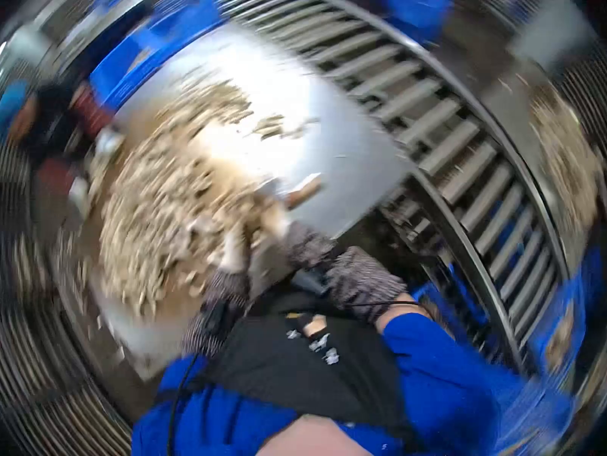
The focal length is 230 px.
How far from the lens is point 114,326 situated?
0.641 meters

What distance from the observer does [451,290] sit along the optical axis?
1.020 metres

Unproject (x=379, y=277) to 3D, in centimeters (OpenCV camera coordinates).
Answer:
(13.2, 8.5, 38.0)

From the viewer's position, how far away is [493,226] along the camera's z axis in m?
0.682

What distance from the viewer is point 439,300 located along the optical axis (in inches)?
44.92

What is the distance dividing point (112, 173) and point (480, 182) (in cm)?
155.4

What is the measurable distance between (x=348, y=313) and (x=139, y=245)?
68.7 cm

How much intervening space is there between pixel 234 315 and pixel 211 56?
41.75 inches

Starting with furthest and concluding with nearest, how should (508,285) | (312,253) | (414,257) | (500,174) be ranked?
1. (414,257)
2. (500,174)
3. (508,285)
4. (312,253)

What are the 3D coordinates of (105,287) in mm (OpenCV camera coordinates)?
(-773, 235, 640)

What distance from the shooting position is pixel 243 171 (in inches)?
27.29

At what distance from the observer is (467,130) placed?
2.405 ft

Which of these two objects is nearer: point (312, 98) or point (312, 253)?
point (312, 253)

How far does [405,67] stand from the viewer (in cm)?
76.3

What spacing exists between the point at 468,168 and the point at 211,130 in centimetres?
97.9

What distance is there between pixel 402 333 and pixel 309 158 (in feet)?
1.870

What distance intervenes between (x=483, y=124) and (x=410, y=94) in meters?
0.365

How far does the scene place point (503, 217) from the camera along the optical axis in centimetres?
68.9

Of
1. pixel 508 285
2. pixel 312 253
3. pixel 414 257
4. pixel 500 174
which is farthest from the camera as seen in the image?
pixel 414 257

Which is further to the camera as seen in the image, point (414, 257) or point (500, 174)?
point (414, 257)

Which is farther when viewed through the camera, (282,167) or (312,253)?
(282,167)

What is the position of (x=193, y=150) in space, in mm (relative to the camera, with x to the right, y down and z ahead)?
(-375, -266, 697)

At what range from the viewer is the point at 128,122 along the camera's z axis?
74.5cm
